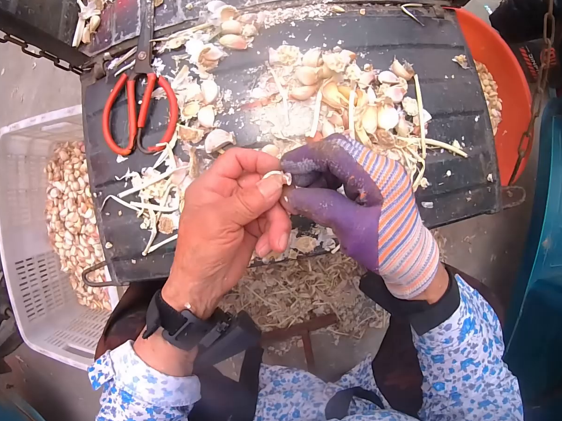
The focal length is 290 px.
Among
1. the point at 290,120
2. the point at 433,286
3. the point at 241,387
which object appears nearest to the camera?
the point at 433,286

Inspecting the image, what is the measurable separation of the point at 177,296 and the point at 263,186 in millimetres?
109

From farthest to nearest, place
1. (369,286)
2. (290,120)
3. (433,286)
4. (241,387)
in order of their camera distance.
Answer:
(241,387) → (290,120) → (369,286) → (433,286)

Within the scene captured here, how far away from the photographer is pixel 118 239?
1.024 feet

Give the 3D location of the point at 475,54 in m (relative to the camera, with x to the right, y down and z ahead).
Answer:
(0.610, -0.468, 0.635)

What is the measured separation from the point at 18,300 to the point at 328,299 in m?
0.80

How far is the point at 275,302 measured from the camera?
0.70m

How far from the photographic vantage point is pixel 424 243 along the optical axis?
7.53 inches

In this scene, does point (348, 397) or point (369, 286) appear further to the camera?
point (348, 397)

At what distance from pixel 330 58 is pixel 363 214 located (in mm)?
188

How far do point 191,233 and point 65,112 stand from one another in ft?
1.33

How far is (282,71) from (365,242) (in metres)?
0.21

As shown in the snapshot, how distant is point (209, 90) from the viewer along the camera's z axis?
11.41 inches

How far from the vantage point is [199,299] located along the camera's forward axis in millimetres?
215

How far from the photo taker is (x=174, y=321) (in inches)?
8.18

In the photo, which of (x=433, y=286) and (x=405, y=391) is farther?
(x=405, y=391)

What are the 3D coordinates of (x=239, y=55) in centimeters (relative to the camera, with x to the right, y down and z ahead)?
(-4.6, -17.6, 29.1)

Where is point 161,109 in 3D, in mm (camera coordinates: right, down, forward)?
(-139, -118, 300)

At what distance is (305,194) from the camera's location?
0.690ft

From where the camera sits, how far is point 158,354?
0.677ft

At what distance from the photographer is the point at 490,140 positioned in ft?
1.01

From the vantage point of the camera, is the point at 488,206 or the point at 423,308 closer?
the point at 423,308

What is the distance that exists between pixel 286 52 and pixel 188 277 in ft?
0.82
